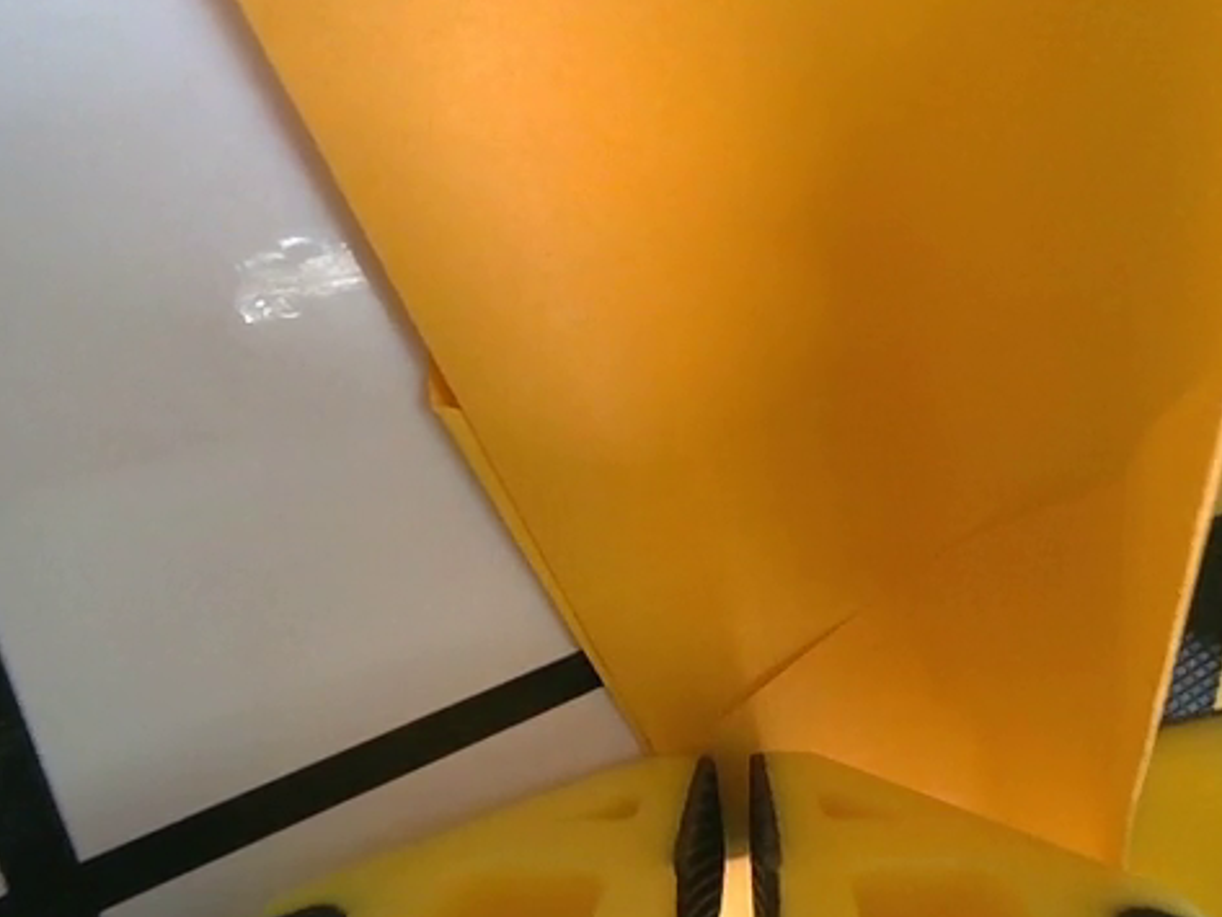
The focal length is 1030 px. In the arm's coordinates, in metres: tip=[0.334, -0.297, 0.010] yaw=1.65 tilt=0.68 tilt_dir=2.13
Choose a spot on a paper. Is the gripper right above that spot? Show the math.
Paper: at (822, 238)
Going straight down, the gripper lands at: (721, 791)
Offset right in the image ≈ 0.009 m
Offset up in the image ≈ 0.050 m
Image right, in the arm's axes = (cos(yaw), sin(yaw)) = (cos(1.65), sin(1.65)) = (-0.079, 0.997)
Image up, in the arm's axes = (-sin(yaw), cos(yaw)) = (-0.997, -0.079)
Move = offset right × image right + offset up × image up = 0.009 × (-0.079, 0.997) + 0.050 × (-0.997, -0.079) = (-0.051, 0.005) m
Target = tip + move = (0.334, -0.297) + (-0.051, 0.005) = (0.283, -0.292) m
Distance to move = √((-0.051)² + 0.005²) = 0.051 m
Lined up (within 0.02 m)? 0.051 ≥ 0.02, so no
